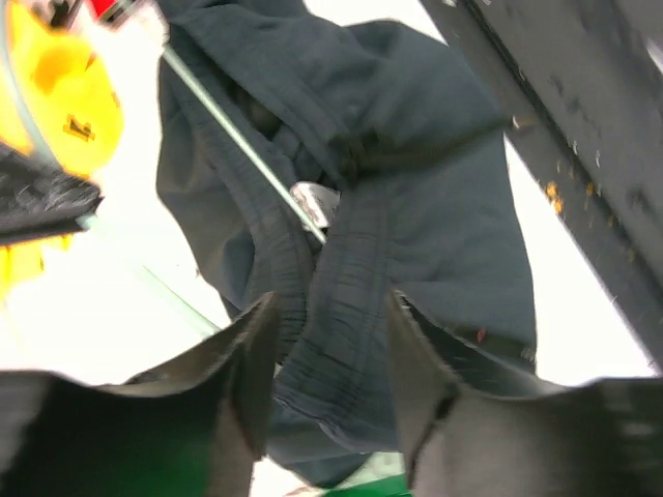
> Checking: how far is the spot at pixel (125, 142) from my camera right now? Use cm.
44.7
> The spot at pixel (265, 96) and the spot at pixel (51, 46): which one is nearer to the camera?
spot at pixel (265, 96)
> If I'm looking through this camera, how far away is the spot at pixel (364, 393)? Use cm.
20.3
> Seen from the camera, which is farther off, the spot at pixel (12, 294) or the spot at pixel (539, 150)?
spot at pixel (12, 294)
